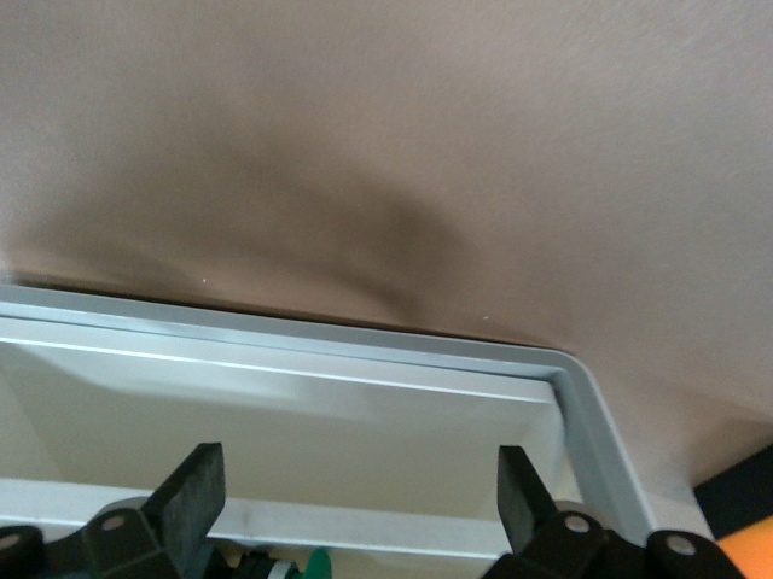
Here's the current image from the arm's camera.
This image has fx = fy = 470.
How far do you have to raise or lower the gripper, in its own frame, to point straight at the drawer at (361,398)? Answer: 0.4 inches up
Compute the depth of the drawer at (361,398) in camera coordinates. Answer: Roughly 8.3 inches
